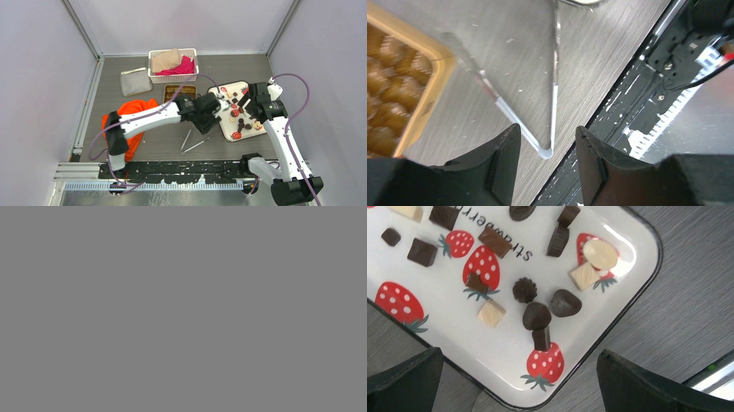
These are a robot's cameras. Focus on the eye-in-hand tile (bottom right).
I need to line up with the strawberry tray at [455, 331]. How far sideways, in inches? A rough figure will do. Left 3 in
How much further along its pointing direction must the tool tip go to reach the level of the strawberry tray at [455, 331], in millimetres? 127 mm
